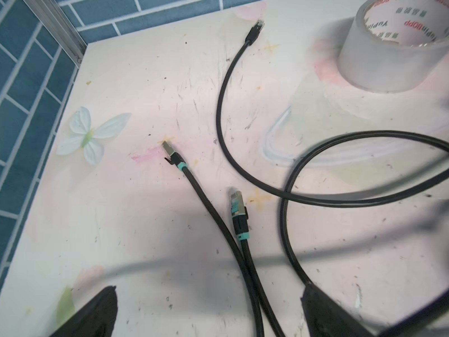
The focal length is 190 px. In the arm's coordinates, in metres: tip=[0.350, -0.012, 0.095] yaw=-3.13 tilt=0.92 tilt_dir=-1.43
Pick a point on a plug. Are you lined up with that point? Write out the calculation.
Plug: at (237, 201)
Going straight down, the gripper lands at: (223, 285)
Gap right in the picture ≈ 0.018 m
Gap up in the picture ≈ 0.070 m
Picture right, in the arm's axes = (cos(yaw), sin(yaw)) = (cos(-3.13), sin(-3.13)) = (-1.000, -0.012)
Picture up, in the arm's axes = (-sin(yaw), cos(yaw)) = (0.012, -1.000)
Move = gap right · picture right + gap up · picture up = 0.018 · (-1.000, -0.012) + 0.070 · (0.012, -1.000) = (-0.017, -0.070) m
New position = tip + move = (0.350, -0.012) + (-0.017, -0.070) = (0.333, -0.082) m
Distance to move = √((-0.017)² + (-0.070)²) = 0.072 m
Lined up (within 0.02 m)? 0.072 ≥ 0.02, so no
